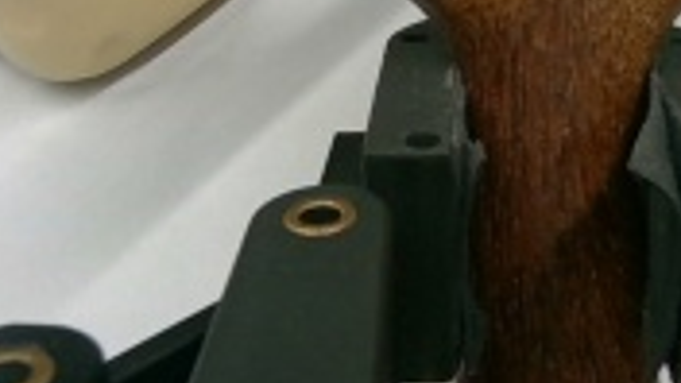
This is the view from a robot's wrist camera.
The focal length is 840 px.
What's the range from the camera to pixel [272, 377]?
approx. 6.1 cm

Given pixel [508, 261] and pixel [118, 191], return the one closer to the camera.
pixel [508, 261]

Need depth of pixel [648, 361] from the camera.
approx. 8.3 cm

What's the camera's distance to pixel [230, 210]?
approx. 22.6 cm

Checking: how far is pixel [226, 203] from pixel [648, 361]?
approx. 15.7 cm

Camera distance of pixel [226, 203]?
approx. 22.8 cm

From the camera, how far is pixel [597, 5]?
approx. 8.1 cm

